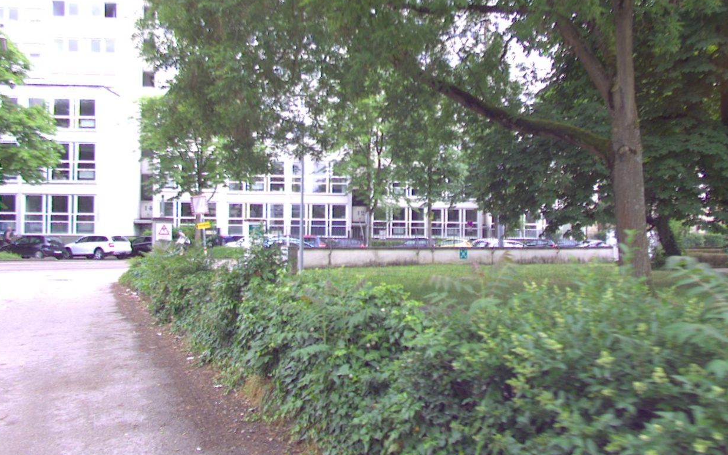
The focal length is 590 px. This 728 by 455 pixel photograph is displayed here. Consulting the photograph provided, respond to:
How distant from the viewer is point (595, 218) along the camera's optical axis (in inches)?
640

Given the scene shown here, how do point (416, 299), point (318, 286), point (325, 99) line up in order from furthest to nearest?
point (325, 99) > point (416, 299) > point (318, 286)

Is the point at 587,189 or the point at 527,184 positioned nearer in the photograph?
the point at 587,189

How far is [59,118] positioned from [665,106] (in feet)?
137

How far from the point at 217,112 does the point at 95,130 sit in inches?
1571

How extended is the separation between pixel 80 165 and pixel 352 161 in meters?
19.7

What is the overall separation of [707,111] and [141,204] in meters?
46.4

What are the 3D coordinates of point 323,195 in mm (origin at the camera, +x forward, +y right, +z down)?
(51868, -3554, -2738)

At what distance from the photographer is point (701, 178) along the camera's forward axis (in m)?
12.8

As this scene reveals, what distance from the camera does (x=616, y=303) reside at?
9054mm

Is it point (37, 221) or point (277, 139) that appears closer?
point (277, 139)

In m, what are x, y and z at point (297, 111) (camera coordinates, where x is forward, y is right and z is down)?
(15.12, -1.68, -2.89)

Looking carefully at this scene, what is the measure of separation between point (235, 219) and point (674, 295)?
4529 cm

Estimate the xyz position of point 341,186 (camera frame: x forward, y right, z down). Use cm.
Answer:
(5214, -202, -354)

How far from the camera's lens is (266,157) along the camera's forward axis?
49.1 feet

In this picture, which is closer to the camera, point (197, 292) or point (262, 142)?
point (197, 292)

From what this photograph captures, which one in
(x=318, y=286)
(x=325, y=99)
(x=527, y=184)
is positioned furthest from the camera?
(x=325, y=99)

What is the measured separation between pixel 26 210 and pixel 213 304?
138 feet

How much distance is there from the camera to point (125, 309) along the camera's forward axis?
11.4 metres

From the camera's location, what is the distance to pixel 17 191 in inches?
1690

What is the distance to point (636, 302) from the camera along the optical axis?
29.3ft

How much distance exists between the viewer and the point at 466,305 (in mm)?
9964

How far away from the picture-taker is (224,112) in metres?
7.64
